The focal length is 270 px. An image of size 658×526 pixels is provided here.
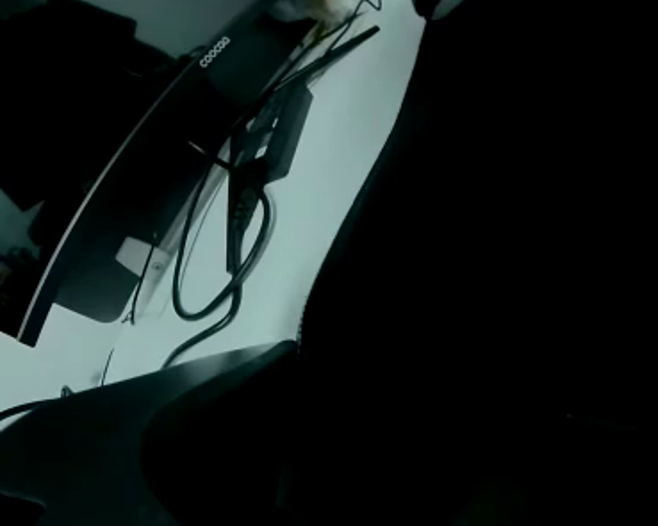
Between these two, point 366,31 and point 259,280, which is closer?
point 259,280

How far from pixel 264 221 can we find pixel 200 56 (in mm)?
169

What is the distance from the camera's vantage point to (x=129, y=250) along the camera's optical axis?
26.5 centimetres

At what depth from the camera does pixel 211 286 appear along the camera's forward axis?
0.218 meters

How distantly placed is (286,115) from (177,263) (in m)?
0.189

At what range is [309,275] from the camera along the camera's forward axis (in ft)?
0.538

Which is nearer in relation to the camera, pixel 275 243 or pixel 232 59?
pixel 275 243

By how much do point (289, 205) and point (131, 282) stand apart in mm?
229

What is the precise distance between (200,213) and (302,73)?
0.209 meters

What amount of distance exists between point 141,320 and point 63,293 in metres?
0.095

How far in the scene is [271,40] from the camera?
1.041ft

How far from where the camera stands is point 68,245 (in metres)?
0.153

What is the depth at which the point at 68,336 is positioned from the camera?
0.286 metres

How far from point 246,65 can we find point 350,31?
161 millimetres

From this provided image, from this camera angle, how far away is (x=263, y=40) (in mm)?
307

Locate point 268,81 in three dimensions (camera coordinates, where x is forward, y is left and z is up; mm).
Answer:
(338, 88, 272)

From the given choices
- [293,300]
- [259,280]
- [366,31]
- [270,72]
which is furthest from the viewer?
[270,72]

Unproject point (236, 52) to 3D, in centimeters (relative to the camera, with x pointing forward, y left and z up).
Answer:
(28.4, 12.4, 28.6)

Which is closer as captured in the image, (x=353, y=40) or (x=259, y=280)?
(x=259, y=280)

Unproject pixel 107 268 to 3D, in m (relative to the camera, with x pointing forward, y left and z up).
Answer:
(0.252, 0.250, -0.015)

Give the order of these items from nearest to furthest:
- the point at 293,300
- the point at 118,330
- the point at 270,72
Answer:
the point at 293,300
the point at 118,330
the point at 270,72

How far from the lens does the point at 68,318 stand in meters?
0.278

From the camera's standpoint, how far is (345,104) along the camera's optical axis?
0.223m
